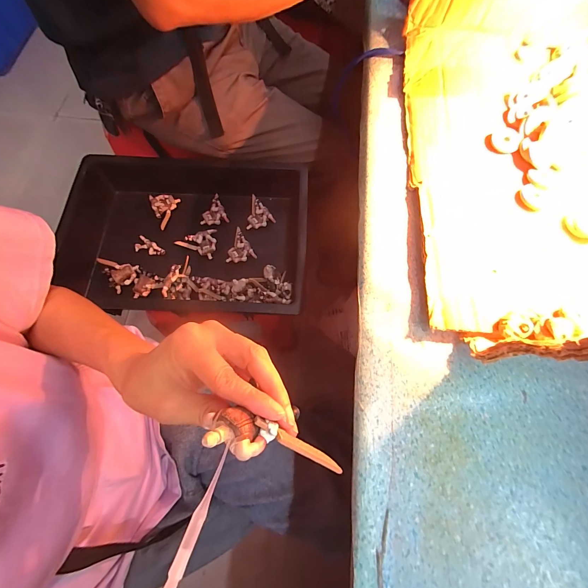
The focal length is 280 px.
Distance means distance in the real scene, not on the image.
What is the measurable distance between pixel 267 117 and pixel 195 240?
10.78 inches

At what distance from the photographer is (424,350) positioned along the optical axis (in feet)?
0.75

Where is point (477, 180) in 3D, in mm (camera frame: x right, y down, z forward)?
(178, -111, 267)

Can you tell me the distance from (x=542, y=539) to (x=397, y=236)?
0.24m

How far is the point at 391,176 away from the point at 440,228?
0.07 meters

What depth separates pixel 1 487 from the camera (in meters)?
0.20

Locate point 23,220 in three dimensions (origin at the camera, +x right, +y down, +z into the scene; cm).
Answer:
(-24.2, -6.6, 25.3)

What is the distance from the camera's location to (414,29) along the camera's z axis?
322 millimetres

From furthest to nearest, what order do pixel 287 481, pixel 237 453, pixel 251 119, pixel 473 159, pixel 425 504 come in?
pixel 251 119
pixel 287 481
pixel 473 159
pixel 425 504
pixel 237 453

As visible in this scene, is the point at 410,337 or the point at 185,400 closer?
the point at 185,400

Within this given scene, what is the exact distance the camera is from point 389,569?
0.622 feet

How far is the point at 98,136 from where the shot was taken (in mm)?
1413

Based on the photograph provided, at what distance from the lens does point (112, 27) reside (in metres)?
0.40

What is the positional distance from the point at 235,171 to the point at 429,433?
0.55 meters

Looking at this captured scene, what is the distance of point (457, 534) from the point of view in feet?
0.64

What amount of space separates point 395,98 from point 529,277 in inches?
9.36

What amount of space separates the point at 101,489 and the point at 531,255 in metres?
0.50

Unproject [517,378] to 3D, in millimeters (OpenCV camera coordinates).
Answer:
(176, 66, 222)

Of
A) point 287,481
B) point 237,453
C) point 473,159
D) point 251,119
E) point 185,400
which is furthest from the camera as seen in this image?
point 251,119

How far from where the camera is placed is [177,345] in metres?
0.17

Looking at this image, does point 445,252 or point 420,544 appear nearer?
point 420,544

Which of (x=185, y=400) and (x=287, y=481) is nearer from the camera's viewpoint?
(x=185, y=400)

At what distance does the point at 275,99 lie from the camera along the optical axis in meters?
0.52
